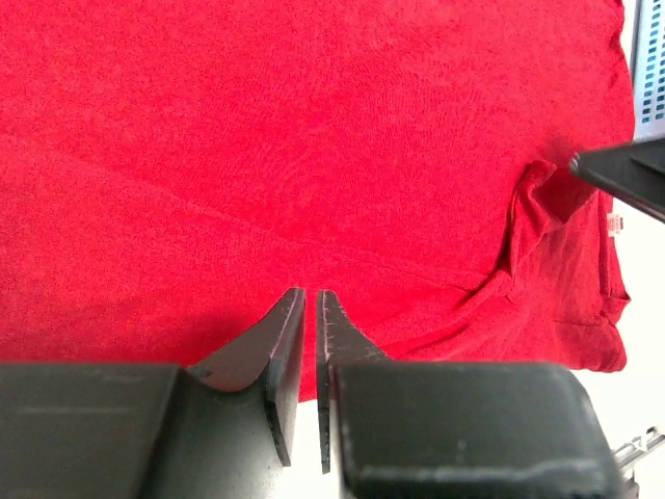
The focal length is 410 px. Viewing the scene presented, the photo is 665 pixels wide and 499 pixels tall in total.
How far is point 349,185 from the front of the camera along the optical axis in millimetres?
229

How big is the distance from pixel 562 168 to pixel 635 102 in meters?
0.228

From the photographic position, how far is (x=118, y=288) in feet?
0.525

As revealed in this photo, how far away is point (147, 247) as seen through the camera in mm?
165

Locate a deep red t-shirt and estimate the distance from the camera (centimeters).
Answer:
(312,155), 21.3 centimeters

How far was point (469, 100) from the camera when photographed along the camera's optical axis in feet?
0.961

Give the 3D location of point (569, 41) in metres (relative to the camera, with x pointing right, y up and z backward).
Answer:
(0.234, 0.202, -0.384)

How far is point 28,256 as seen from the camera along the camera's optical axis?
142 mm

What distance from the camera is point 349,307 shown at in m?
0.232

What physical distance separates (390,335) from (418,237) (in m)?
0.177

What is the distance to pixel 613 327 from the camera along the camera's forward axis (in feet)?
1.470

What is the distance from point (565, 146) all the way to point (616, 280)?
194 millimetres

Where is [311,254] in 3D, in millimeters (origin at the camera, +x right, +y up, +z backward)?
(-7, 0, -215)

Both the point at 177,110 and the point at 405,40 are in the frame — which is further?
the point at 405,40

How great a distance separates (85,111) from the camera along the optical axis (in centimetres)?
15.1

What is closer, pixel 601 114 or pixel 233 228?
pixel 233 228

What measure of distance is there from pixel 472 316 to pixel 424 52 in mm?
186

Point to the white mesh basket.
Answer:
(649, 63)

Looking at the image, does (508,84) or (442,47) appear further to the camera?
(508,84)
